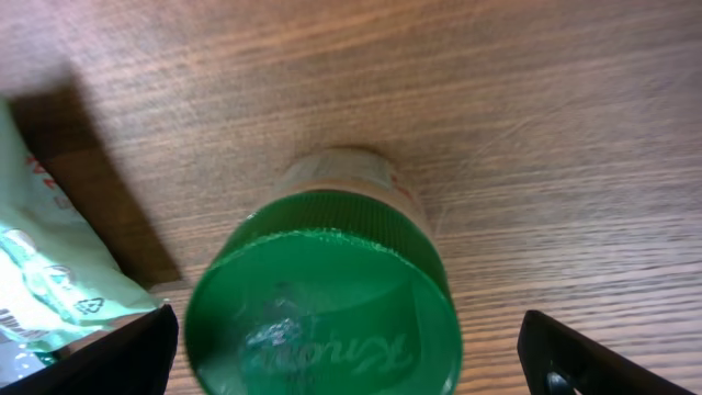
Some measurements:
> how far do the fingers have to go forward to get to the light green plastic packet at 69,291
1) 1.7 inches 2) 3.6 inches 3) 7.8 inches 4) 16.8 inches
1
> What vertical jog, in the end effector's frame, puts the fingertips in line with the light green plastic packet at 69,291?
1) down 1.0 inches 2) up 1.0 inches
1
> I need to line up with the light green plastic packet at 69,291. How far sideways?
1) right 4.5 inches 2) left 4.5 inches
2
